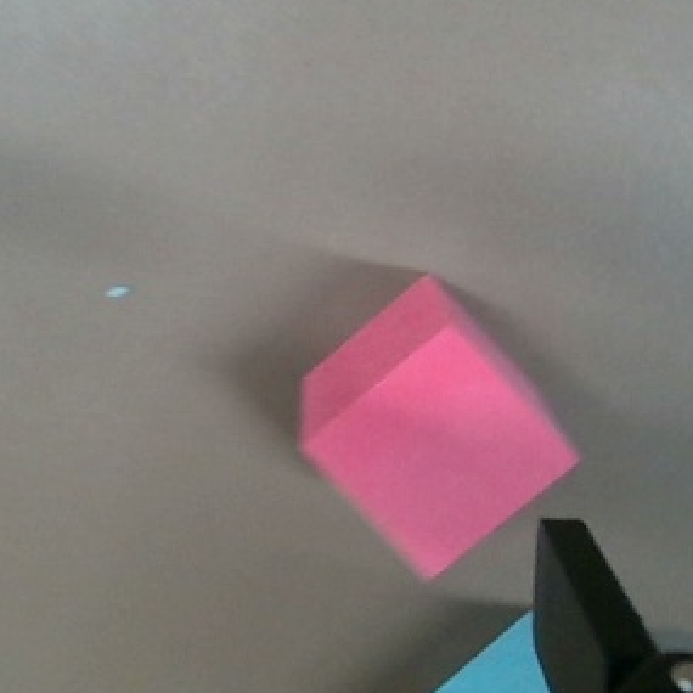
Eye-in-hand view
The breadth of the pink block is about six centimetres.
